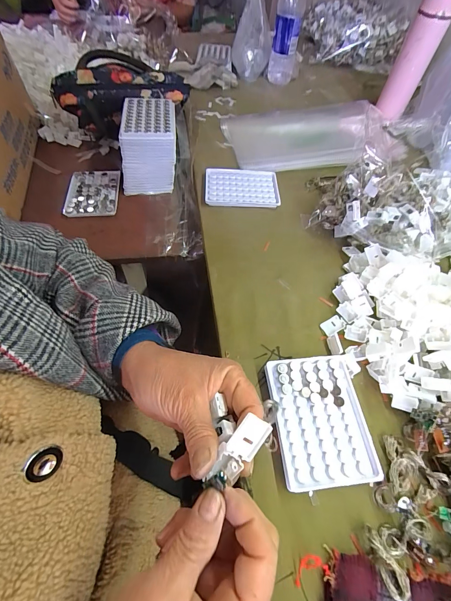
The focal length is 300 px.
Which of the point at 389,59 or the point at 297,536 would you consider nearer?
the point at 297,536

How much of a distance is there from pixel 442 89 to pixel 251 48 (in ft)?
1.492

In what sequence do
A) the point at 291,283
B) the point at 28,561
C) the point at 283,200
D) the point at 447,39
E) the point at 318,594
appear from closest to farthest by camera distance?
the point at 28,561 < the point at 318,594 < the point at 291,283 < the point at 283,200 < the point at 447,39

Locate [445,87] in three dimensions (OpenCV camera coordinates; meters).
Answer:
(0.422, -0.408, 0.573)

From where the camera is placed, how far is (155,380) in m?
0.226

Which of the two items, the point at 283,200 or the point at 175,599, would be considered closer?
the point at 175,599

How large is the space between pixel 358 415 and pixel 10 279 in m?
0.352

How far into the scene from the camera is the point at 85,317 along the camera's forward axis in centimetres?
27.2

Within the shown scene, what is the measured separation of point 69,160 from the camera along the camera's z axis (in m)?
0.628

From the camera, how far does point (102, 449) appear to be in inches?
8.83

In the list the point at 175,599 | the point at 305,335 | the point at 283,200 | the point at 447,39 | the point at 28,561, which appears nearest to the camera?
the point at 175,599

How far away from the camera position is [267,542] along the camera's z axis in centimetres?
16.0

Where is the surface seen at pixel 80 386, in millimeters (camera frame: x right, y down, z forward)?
(-119, 70, 244)

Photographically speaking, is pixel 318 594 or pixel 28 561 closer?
pixel 28 561

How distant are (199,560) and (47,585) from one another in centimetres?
9.3

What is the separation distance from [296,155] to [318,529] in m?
0.585

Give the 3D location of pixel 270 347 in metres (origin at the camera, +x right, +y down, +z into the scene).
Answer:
(0.057, 0.059, 0.376)

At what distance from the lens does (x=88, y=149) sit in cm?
66.2

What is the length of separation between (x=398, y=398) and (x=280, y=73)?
82.7cm

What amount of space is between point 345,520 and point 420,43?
2.638 feet

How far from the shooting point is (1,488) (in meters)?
0.174

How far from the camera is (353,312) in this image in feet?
1.302

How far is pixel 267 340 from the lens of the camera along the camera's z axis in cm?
38.2
